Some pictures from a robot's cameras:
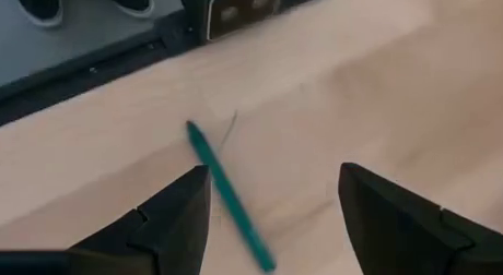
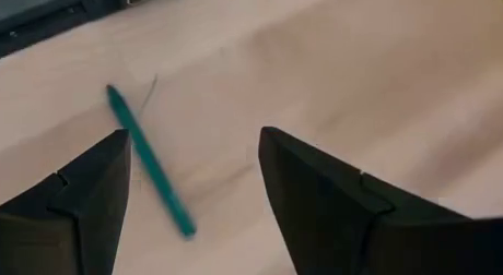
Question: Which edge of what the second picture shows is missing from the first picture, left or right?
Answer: Right.

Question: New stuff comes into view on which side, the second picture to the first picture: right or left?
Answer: Left.

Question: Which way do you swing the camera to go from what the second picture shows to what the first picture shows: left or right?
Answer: Left.

